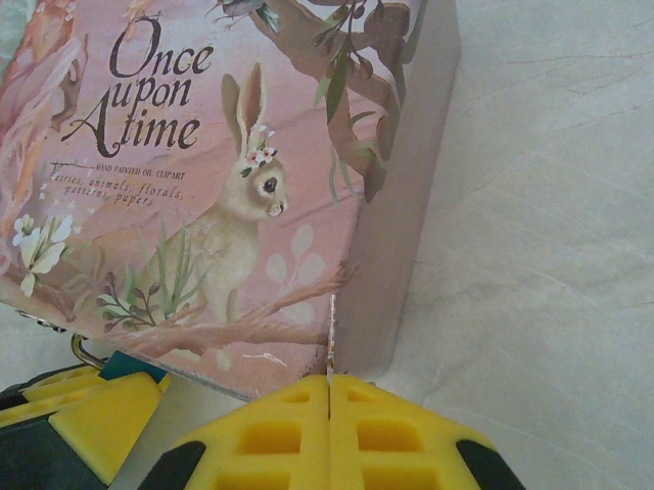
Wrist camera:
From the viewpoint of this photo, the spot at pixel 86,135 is 15.6 cm away.
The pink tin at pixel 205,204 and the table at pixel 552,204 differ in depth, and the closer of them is the pink tin.
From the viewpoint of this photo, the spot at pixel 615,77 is 16.5 cm away.
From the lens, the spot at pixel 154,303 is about 12.1 cm away.
